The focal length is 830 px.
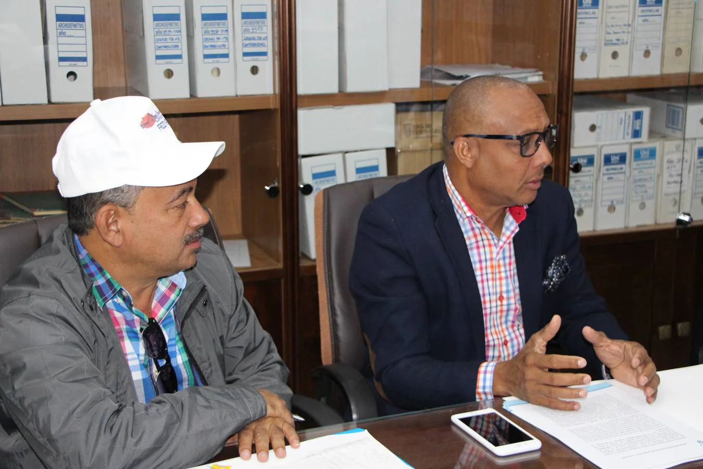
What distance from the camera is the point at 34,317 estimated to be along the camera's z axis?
4.48 ft

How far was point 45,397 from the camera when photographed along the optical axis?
1300mm

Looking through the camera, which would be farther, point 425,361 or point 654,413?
point 425,361

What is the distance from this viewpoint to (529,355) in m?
1.55

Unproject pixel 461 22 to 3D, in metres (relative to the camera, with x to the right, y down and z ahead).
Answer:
(0.40, -0.78, 3.06)

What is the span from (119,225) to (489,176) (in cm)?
86

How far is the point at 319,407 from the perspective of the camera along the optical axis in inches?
67.4

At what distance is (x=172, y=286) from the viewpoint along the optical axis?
5.36 ft

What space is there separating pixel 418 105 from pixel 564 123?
1.78 ft

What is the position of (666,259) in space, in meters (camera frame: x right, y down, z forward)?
(1.21, 0.10, 3.21)

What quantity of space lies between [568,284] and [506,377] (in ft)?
1.86

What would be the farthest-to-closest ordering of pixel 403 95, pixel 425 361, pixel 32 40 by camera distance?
pixel 403 95, pixel 32 40, pixel 425 361

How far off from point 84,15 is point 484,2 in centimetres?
141

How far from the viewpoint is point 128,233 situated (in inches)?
58.9

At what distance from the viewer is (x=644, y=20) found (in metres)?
3.04

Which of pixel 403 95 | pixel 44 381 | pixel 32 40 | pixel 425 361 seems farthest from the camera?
pixel 403 95

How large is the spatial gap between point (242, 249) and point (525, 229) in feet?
3.75

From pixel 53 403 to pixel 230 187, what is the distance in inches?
67.5

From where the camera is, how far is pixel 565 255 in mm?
2094

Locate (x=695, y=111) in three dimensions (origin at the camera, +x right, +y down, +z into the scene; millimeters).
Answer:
(1316, -468, 3186)

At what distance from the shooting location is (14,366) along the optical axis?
4.34 feet

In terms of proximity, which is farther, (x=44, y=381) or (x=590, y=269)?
(x=590, y=269)
